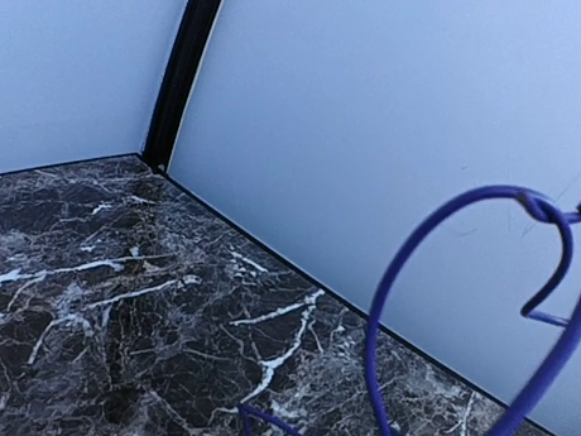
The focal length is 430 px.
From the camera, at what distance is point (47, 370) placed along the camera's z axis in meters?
0.224

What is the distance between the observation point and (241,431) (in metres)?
0.243

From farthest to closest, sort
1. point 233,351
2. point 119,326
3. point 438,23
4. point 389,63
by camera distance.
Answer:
point 389,63 > point 438,23 > point 233,351 > point 119,326

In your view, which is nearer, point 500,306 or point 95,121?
point 500,306

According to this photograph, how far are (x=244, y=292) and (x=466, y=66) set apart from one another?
293mm

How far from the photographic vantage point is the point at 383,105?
424mm

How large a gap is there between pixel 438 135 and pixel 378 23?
5.18 inches

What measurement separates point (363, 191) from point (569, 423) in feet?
1.154

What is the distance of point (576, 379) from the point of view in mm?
362

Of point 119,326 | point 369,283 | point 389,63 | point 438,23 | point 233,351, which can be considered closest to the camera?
point 119,326

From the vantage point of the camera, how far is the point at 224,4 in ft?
1.645

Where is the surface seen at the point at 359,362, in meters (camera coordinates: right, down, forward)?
(0.055, 0.117, 0.337)

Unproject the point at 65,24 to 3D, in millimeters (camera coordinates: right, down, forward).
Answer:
(-238, -201, 381)

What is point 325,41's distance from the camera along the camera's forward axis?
0.443 metres

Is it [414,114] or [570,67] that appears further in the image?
[414,114]

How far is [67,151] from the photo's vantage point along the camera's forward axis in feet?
1.553

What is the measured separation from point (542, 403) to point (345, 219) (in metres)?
0.304

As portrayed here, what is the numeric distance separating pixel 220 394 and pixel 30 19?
0.383m

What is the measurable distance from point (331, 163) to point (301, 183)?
0.045 meters

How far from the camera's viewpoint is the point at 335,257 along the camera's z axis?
1.600 feet

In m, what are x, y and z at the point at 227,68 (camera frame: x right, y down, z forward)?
(-0.079, -0.185, 0.516)

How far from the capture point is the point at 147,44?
487mm

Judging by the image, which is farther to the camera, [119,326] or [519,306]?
[519,306]
